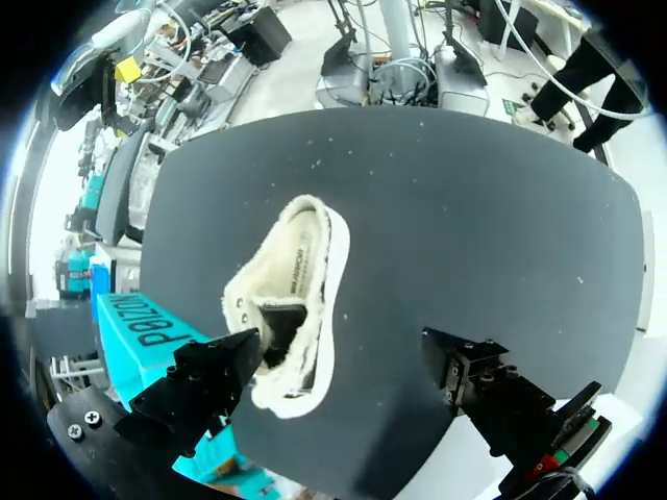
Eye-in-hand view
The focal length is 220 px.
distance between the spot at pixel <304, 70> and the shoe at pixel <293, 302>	1855 millimeters
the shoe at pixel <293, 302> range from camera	191 millimeters
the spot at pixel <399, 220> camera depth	238 millimeters
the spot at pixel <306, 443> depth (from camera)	251 millimeters
